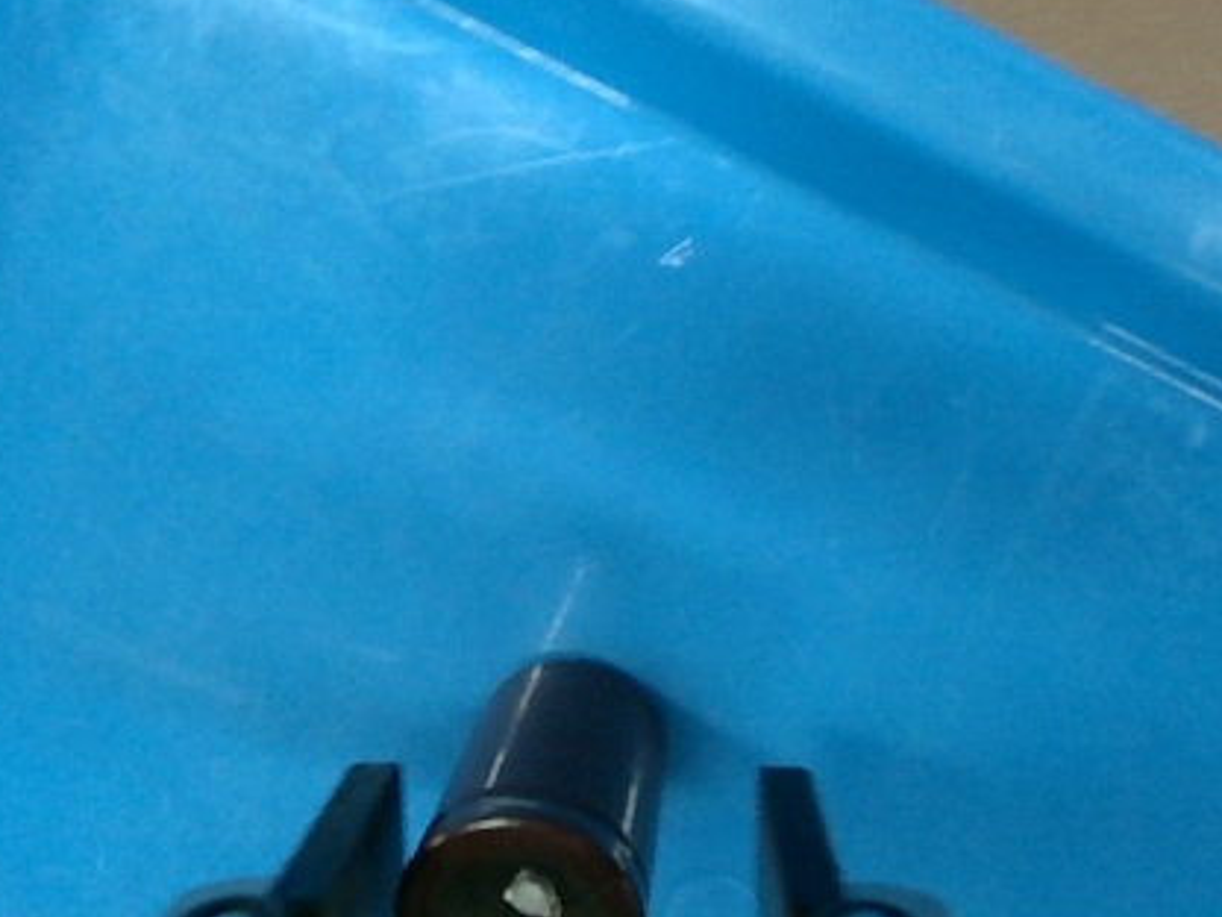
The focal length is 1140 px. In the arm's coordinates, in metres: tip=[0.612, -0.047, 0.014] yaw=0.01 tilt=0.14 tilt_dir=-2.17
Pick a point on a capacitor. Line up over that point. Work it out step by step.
Capacitor: pixel (547, 806)
Spot straight below the gripper: (575, 866)
Error right in the picture ≈ 0.001 m
Error up in the picture ≈ 0.024 m
Picture right, in the arm's axes = (cos(yaw), sin(yaw)) = (cos(0.01), sin(0.01)) = (1.000, 0.010)
Picture up, in the arm's axes = (-sin(yaw), cos(yaw)) = (-0.010, 1.000)
Move = error right × picture right + error up × picture up = 0.001 × (1.000, 0.010) + 0.024 × (-0.010, 1.000) = (0.001, 0.024) m
Target = tip + move = (0.612, -0.047) + (0.001, 0.024) = (0.613, -0.023) m
Distance to move = √(0.001² + 0.024²) = 0.024 m
Already lined up (within 0.02 m)? 0.024 ≥ 0.02, so no
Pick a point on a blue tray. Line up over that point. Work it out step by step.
Blue tray: pixel (139, 307)
Spot straight below the gripper: (575, 866)
Error right in the picture ≈ -0.064 m
Error up in the picture ≈ 0.081 m
Picture right, in the arm's axes = (cos(yaw), sin(yaw)) = (cos(0.01), sin(0.01)) = (1.000, 0.010)
Picture up, in the arm's axes = (-sin(yaw), cos(yaw)) = (-0.010, 1.000)
Move = error right × picture right + error up × picture up = -0.064 × (1.000, 0.010) + 0.081 × (-0.010, 1.000) = (-0.065, 0.080) m
Target = tip + move = (0.612, -0.047) + (-0.065, 0.080) = (0.547, 0.033) m
Distance to move = √((-0.065)² + 0.080²) = 0.103 m
Already lined up (within 0.02 m)? 0.103 ≥ 0.02, so no
